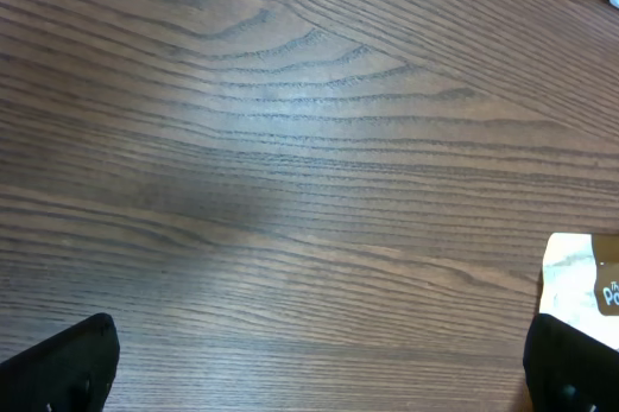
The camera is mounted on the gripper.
### Before grasping the packet, should you move the gripper right? Yes or no?
Yes

### What's the along-axis gap between the gripper tips and the packet?
19.0cm

